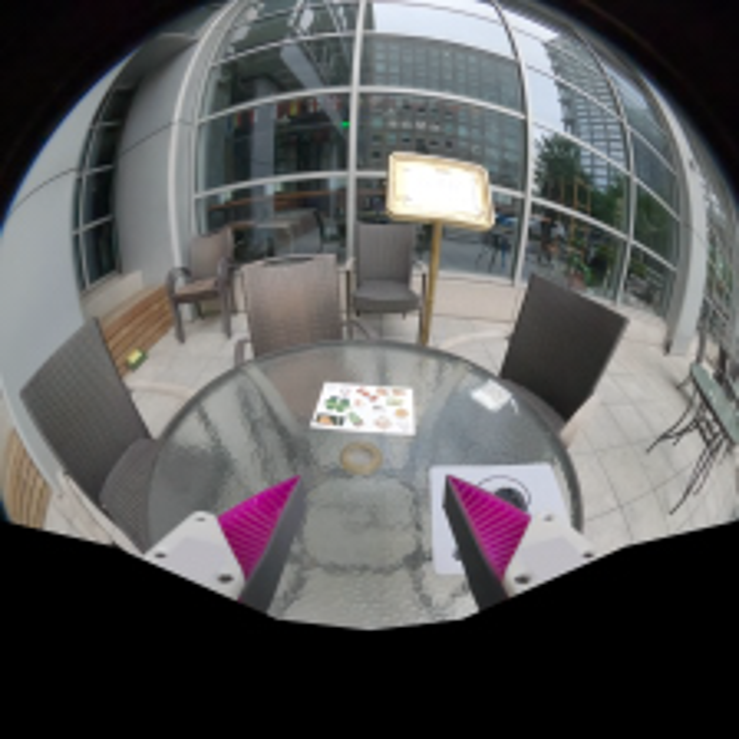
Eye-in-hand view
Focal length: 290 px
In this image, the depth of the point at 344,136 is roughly two hundred seventeen centimetres.
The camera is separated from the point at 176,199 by two hundred eleven centimetres.
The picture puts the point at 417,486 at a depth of forty-seven centimetres.
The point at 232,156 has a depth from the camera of two hundred twenty-seven centimetres.
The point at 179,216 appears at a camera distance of two hundred twenty-three centimetres.
